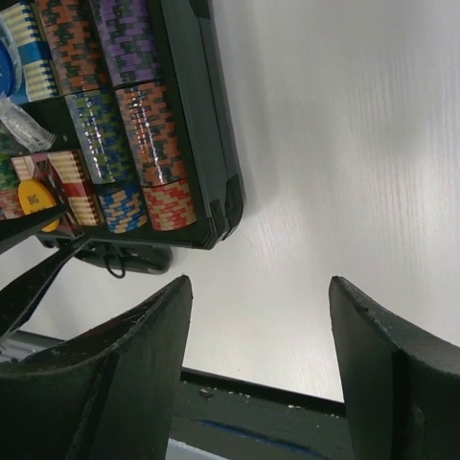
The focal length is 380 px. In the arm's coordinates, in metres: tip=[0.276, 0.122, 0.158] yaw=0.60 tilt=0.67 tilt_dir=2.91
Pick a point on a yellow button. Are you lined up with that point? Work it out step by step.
Yellow button: at (36, 198)
Where the gripper would land if lowered straight down: (358, 193)
Error right in the picture ≈ -0.263 m
Error up in the picture ≈ -0.023 m
Picture right, in the arm's axes = (cos(yaw), sin(yaw)) = (cos(0.60), sin(0.60)) = (0.825, 0.565)
Picture up, in the arm's axes = (-sin(yaw), cos(yaw)) = (-0.565, 0.825)
Move = error right * picture right + error up * picture up = -0.263 * (0.825, 0.565) + (-0.023) * (-0.565, 0.825) = (-0.204, -0.168) m
Target = tip + move = (0.276, 0.122) + (-0.204, -0.168) = (0.072, -0.046) m
Distance to move = sqrt((-0.204)^2 + (-0.168)^2) = 0.264 m
Lined up (within 0.02 m)? 0.264 >= 0.02, so no
